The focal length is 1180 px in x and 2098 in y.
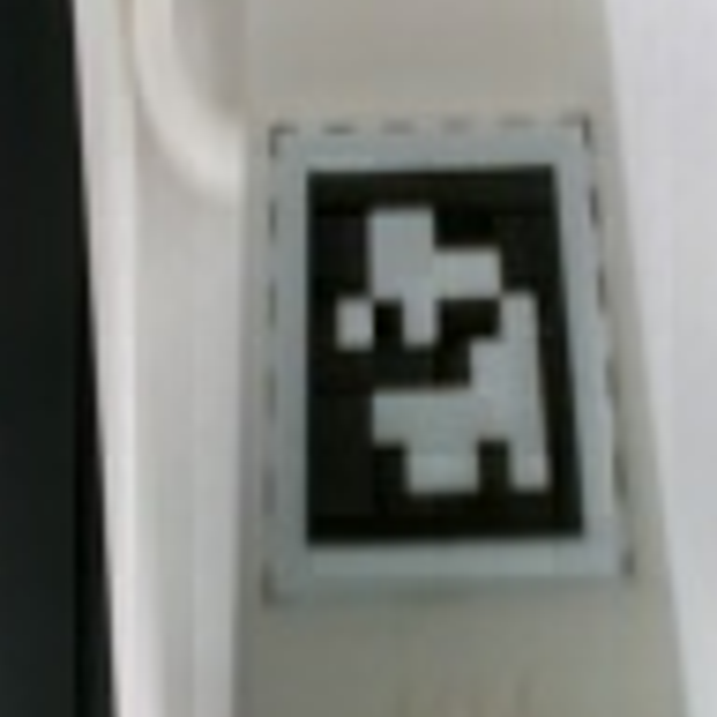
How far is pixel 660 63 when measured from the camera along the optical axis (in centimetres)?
23.7

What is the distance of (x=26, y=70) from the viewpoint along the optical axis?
0.745 ft

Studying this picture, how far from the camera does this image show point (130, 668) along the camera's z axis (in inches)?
9.38

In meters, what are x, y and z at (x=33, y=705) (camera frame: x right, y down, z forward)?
(-0.066, 0.040, 0.241)

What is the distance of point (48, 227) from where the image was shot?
0.230 meters

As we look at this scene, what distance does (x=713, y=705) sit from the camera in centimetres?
25.5

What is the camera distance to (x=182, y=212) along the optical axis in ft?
0.756

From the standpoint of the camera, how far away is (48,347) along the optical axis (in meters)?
0.233

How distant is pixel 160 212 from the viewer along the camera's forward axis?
0.230 m

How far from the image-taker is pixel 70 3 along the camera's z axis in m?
0.226
